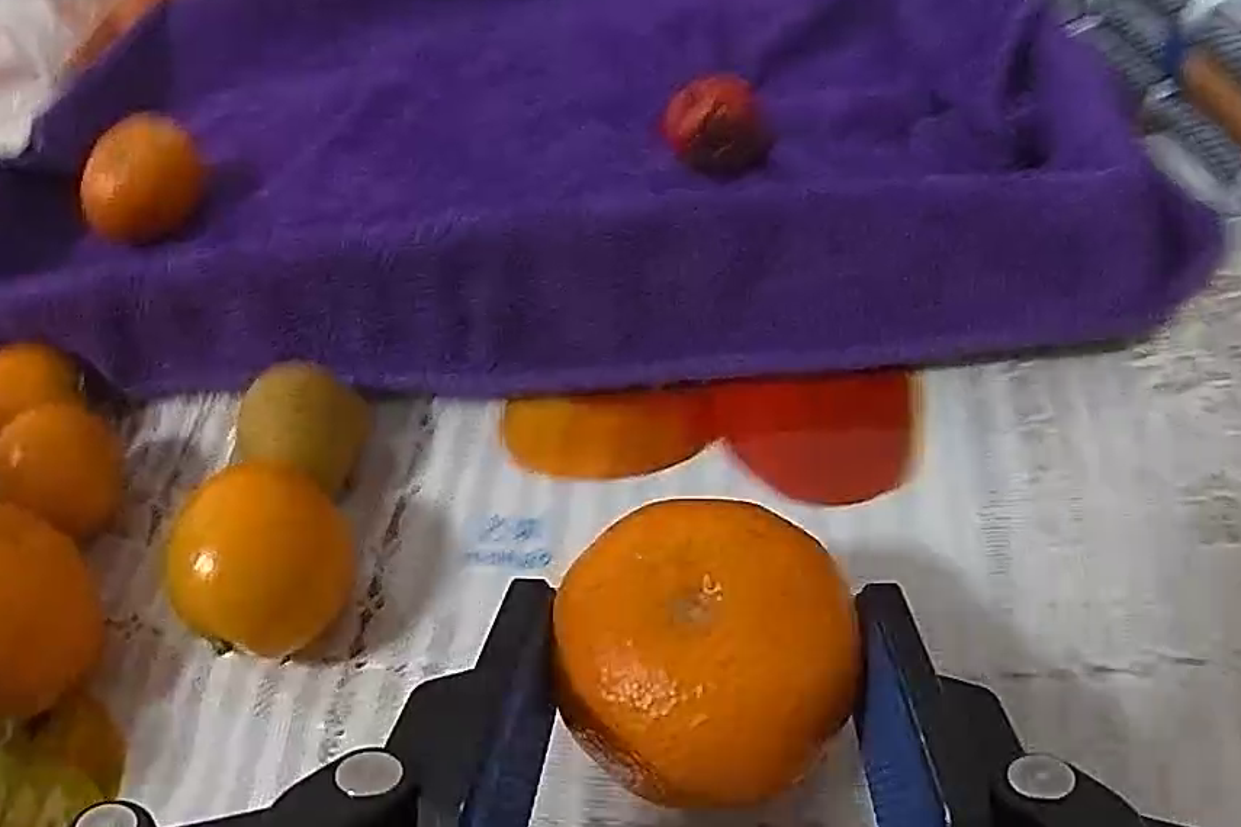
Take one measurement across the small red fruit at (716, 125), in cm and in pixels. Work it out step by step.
Real size ≈ 2.4 cm
Edge pixels: (667, 139), (761, 114)
Apparent size = sqrt((761 - 667)^2 + (139 - 114)^2) = 97 px
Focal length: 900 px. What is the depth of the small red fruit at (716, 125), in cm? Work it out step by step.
Distance = focal length * real size / apparent size = 900 * 2.4 / 97 = 22.3 cm
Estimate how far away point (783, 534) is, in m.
0.110
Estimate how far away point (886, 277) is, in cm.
16.4
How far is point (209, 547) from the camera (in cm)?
12.9
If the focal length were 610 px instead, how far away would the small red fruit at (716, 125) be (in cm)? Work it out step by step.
Distance = focal length * real size / apparent size = 610 * 2.4 / 97 = 15.1 cm
